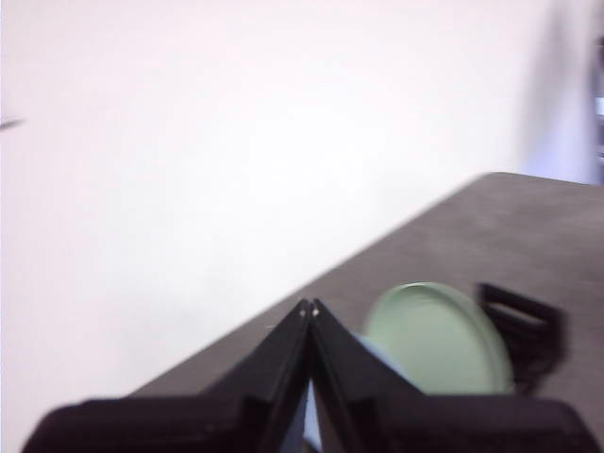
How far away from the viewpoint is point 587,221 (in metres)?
0.84

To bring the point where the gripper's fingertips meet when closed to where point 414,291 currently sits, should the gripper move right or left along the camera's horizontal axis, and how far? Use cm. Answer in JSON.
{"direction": "right", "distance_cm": 13.2}

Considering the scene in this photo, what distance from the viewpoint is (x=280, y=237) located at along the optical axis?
0.85 metres

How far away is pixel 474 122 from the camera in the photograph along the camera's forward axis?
3.548ft

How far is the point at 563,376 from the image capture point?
21.92 inches

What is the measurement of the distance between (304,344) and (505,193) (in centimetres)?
102.8

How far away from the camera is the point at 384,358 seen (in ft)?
1.79

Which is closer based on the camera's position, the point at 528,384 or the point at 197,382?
the point at 528,384

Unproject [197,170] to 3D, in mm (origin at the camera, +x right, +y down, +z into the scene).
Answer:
(-187, -95, 719)

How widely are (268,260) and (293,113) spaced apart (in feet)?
0.94

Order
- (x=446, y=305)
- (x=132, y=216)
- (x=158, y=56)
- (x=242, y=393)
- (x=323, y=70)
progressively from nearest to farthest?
(x=242, y=393)
(x=446, y=305)
(x=158, y=56)
(x=132, y=216)
(x=323, y=70)

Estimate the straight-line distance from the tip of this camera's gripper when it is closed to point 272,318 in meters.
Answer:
0.73

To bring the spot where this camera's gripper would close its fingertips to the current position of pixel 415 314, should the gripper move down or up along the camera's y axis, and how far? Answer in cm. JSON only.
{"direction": "down", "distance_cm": 8.3}

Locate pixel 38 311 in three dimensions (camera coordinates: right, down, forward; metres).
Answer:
(-0.406, 0.127, 0.645)

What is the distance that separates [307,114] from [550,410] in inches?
31.05

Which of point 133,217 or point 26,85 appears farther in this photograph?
point 133,217

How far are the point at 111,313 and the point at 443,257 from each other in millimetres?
618

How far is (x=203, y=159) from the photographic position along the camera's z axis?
0.72 m

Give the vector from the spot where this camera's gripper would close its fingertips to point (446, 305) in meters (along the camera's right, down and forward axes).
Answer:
(0.163, 0.066, 0.376)

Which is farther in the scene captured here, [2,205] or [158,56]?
[158,56]

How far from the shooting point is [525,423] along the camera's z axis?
53 millimetres

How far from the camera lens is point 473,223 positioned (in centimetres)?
94.3

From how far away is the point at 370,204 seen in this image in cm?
95.8

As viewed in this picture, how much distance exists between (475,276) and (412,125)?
37.5 cm

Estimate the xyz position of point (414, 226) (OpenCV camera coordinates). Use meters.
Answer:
(0.246, -0.001, 0.999)

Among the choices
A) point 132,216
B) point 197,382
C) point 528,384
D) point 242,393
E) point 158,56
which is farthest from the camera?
point 197,382

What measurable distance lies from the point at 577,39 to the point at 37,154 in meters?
1.40
